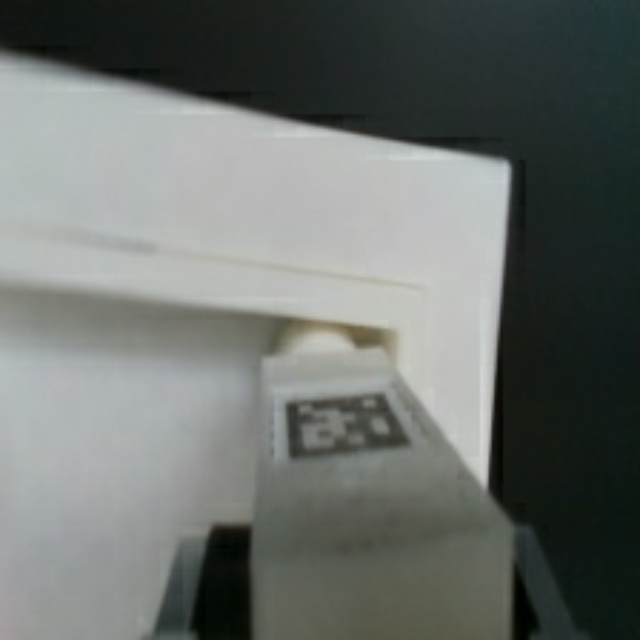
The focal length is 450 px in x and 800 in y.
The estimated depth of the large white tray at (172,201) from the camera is 110 mm.
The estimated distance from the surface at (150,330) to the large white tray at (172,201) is 38 mm.
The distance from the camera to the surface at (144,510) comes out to 143 mm.
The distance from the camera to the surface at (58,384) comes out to 138 mm.
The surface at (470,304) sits 119 mm from the camera.
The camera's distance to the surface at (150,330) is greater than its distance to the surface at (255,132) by 28 mm.
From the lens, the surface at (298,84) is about 138 mm away.
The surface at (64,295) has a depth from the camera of 135 mm.
